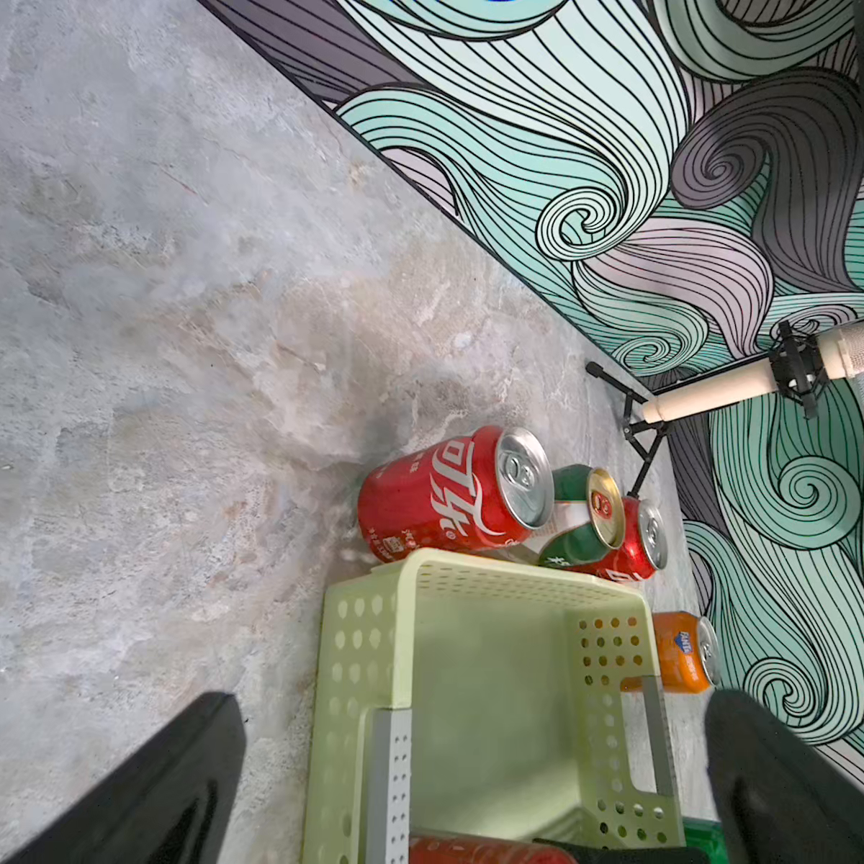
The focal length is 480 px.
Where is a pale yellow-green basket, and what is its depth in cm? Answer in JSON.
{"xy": [502, 646], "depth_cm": 38.2}
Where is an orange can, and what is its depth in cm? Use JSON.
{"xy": [685, 637], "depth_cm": 41.5}
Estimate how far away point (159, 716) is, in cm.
20.8
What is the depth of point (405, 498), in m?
0.281
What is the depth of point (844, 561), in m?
0.739
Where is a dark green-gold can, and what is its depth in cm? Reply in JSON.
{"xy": [584, 529], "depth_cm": 32.0}
